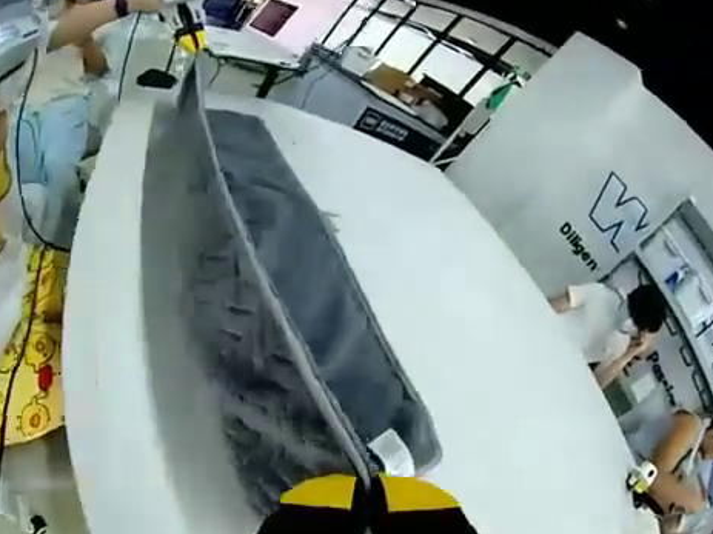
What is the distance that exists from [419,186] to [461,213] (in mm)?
182

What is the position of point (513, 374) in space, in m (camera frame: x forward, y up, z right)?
(0.501, -0.183, 0.278)

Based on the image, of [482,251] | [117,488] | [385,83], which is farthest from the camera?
[385,83]

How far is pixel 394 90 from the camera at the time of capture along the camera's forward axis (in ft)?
9.31

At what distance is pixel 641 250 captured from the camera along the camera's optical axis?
1631 mm

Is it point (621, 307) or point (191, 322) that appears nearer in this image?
point (191, 322)

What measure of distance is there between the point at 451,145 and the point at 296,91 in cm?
154.3

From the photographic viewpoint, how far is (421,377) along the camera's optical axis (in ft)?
1.21

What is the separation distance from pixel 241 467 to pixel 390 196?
0.64 meters

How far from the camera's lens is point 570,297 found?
1337mm

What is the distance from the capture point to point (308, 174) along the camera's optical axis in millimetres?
579

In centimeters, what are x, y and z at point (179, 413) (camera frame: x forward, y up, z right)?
(19.6, -10.2, -13.3)

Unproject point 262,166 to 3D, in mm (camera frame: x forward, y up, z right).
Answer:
(486, 162, -148)

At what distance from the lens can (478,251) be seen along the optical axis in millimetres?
834

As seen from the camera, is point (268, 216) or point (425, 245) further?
point (425, 245)

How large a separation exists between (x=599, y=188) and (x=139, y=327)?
294.0cm

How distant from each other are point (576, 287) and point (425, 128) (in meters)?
1.80

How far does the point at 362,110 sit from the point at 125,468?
250.7 cm

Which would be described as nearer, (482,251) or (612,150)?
(482,251)

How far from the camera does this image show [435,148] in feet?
8.99

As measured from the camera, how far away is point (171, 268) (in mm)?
279

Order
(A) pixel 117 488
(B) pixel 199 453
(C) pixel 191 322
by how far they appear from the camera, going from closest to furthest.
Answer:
(A) pixel 117 488, (B) pixel 199 453, (C) pixel 191 322

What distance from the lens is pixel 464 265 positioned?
2.277ft
